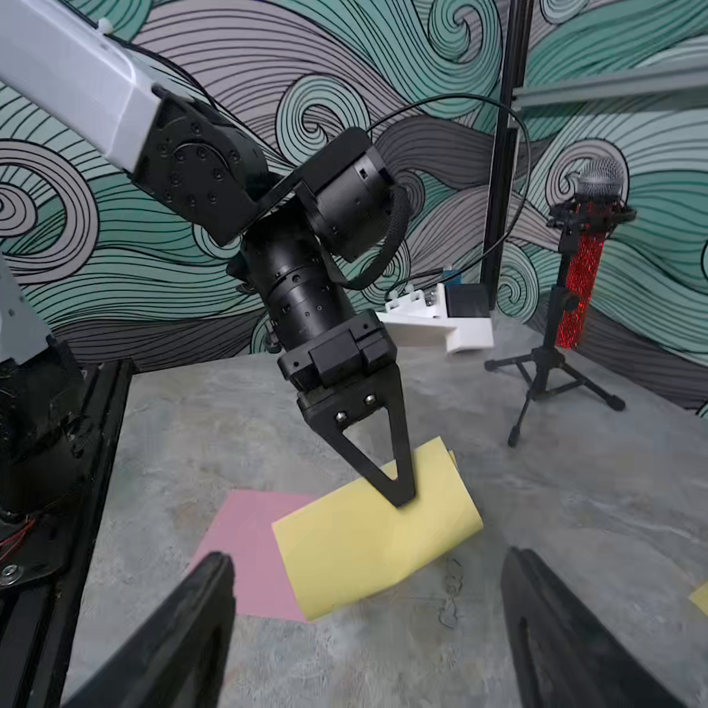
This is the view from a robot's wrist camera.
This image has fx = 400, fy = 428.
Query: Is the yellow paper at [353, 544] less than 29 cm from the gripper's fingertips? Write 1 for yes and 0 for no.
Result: 1
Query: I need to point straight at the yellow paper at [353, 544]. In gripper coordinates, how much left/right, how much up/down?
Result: Move the gripper 0.6 cm left and 12.3 cm down.
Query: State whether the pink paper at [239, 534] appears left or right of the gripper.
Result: Left, I think.
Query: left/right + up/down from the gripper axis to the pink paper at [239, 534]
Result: The alignment correction needed for the pink paper at [239, 534] in the tool frame is 11.7 cm left and 22.6 cm down.
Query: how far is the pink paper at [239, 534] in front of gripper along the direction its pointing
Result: About 19.9 cm along the axis.
